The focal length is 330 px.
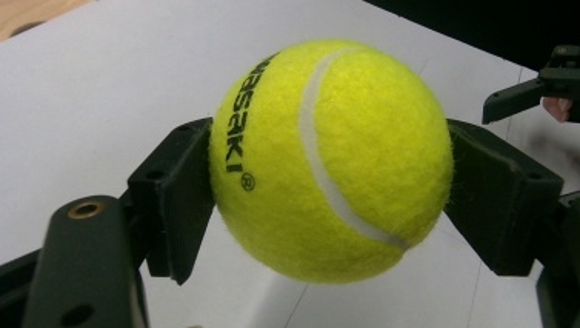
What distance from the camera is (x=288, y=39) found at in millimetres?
333

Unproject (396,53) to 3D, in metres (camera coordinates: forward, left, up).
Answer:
(0.344, -0.111, 0.115)

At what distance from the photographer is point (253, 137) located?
0.263 ft

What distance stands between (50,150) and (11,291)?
189 millimetres

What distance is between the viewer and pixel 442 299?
194 millimetres

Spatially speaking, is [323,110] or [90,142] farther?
[90,142]

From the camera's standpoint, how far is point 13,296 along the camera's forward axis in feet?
0.21

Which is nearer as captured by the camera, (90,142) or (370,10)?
(90,142)

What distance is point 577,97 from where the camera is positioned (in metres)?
0.22

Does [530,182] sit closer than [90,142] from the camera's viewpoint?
Yes

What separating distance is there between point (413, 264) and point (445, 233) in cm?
3.7

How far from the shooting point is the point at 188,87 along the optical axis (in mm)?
275

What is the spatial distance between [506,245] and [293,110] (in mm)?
61

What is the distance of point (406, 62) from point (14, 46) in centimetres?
34.5

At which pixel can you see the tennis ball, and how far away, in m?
(331,160), 0.074 m

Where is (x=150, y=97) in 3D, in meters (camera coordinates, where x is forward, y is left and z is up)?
(0.262, 0.108, 0.051)

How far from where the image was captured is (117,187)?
211mm

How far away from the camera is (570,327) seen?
61 millimetres
